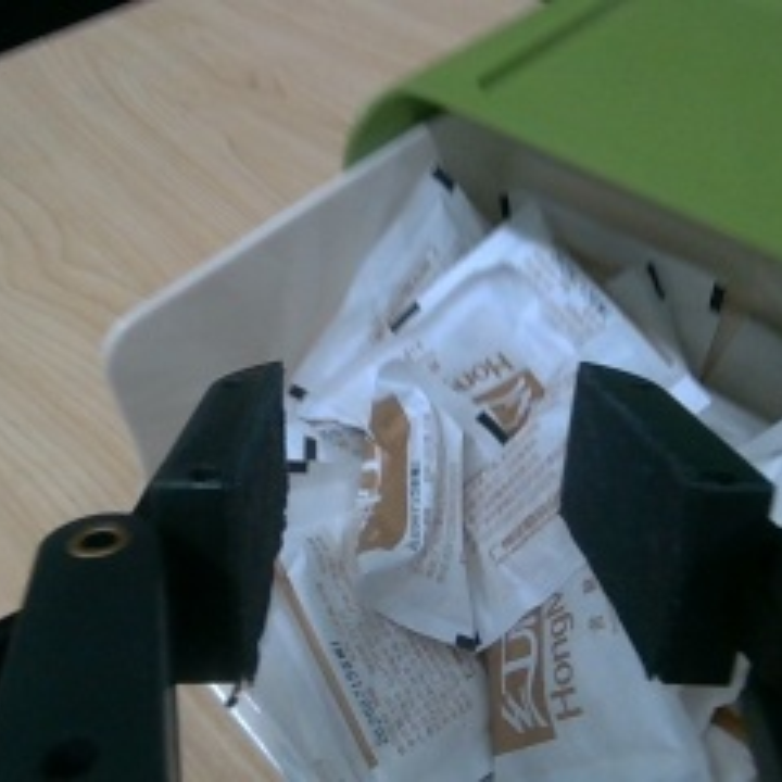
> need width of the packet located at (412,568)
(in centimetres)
2.1 cm
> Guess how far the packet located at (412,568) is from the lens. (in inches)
5.8 in
